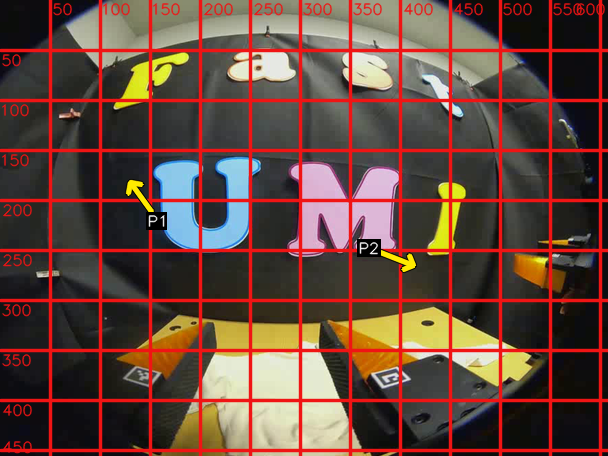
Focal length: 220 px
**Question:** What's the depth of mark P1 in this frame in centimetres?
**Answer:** 53.1 cm

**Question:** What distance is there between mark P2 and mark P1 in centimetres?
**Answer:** 103.3 cm

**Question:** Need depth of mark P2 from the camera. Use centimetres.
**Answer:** 71.8 cm

